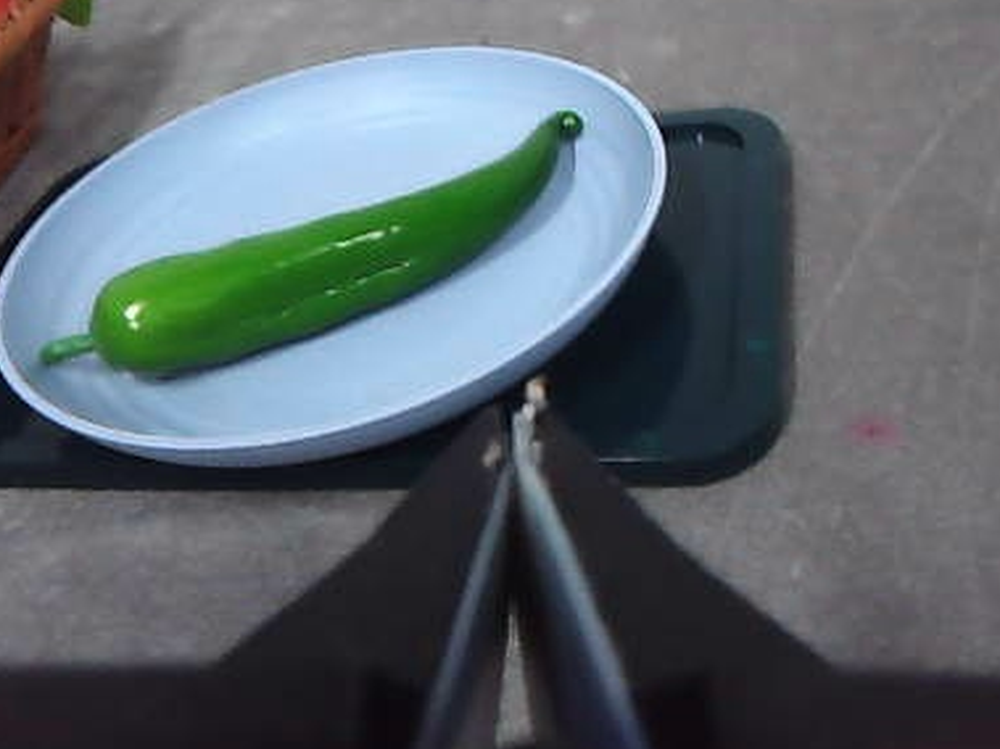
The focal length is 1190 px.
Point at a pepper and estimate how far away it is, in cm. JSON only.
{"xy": [180, 312], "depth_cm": 32.0}
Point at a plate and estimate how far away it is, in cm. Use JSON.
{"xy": [320, 141], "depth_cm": 42.4}
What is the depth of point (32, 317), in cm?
34.6
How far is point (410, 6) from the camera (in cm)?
54.6
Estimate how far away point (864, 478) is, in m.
0.27
